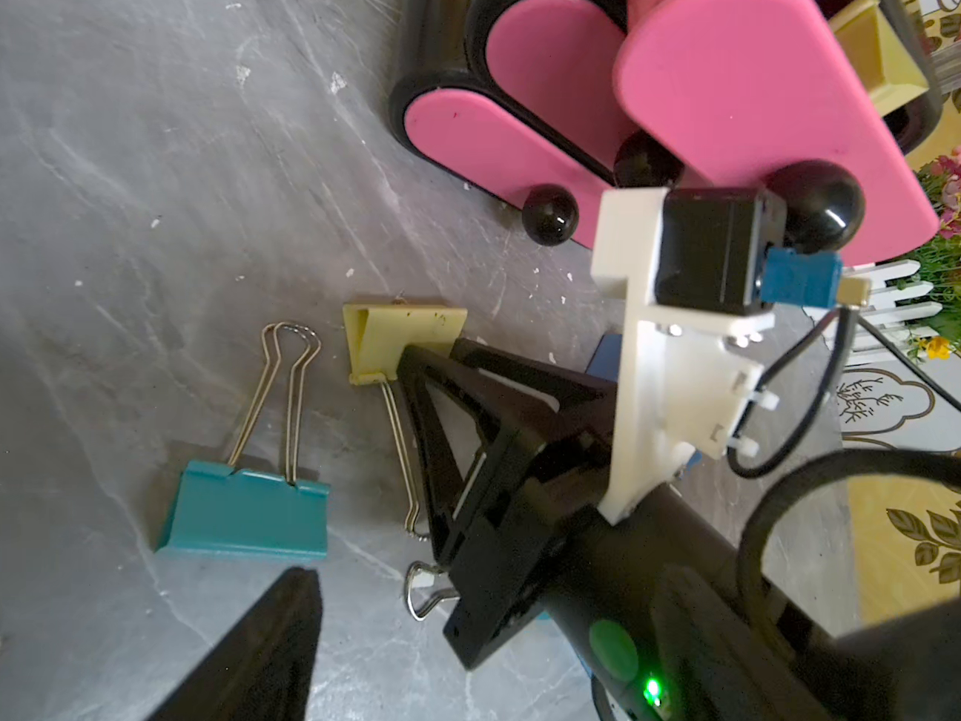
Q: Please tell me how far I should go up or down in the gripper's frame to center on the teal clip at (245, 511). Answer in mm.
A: Move the gripper 43 millimetres down.
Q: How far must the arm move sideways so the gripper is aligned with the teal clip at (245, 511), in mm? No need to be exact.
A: From here, 79 millimetres to the left.
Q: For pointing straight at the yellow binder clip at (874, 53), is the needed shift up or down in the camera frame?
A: Should be up.
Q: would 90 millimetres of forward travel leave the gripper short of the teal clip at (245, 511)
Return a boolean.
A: False
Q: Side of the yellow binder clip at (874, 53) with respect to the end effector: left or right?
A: Going by the photo, right.
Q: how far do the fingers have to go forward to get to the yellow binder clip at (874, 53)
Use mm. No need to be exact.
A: About 98 millimetres along the axis.
